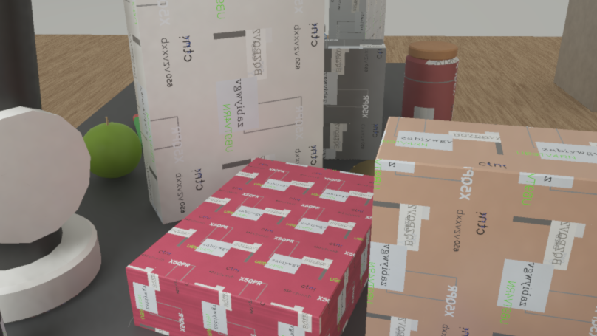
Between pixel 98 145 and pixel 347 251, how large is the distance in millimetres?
366

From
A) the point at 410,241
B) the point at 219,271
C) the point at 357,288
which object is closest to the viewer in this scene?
the point at 410,241

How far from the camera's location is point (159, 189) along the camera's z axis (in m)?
0.574

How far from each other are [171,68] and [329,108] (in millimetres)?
249

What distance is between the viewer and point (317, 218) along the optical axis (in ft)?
1.604

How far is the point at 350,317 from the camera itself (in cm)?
45.5

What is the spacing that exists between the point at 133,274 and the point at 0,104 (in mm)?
162

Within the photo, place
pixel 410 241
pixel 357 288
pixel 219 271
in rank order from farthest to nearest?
pixel 357 288
pixel 219 271
pixel 410 241

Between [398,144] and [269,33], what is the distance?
1.100ft

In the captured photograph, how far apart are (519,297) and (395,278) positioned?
5.8 cm

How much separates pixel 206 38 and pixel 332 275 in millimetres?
268

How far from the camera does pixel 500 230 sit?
250 mm

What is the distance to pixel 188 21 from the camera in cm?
52.4

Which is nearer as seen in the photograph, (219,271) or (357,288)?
(219,271)

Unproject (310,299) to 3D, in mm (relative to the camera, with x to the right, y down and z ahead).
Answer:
(9, 92, 386)

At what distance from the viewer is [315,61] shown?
1.984 feet

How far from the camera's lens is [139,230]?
0.583 meters

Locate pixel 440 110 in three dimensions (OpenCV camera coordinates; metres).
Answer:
(0.217, -0.088, 0.846)

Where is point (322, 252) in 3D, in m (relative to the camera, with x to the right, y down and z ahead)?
(0.019, 0.067, 0.440)

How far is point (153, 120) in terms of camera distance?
544mm

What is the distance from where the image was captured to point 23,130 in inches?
16.29

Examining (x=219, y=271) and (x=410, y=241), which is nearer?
(x=410, y=241)
